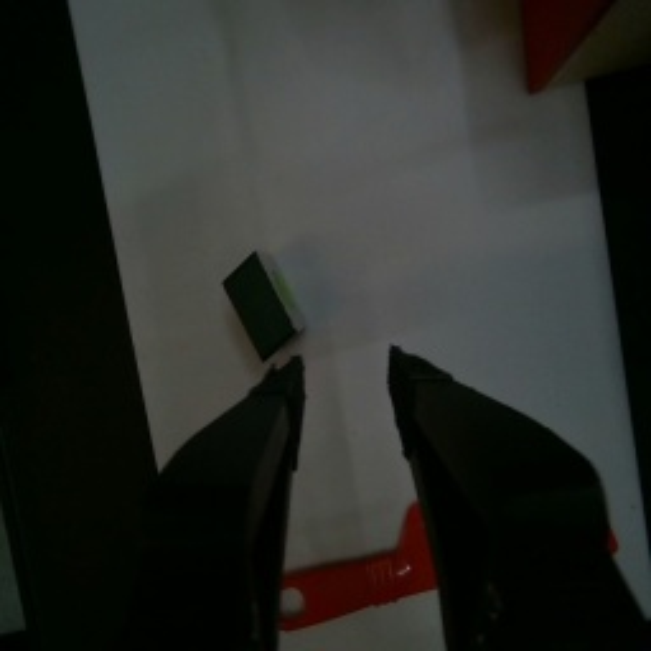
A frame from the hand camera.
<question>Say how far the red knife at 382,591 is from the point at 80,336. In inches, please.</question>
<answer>8.4 in</answer>
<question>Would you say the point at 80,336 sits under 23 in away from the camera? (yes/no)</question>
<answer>Yes</answer>
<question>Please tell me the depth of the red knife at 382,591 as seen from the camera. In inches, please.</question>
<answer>9.2 in</answer>
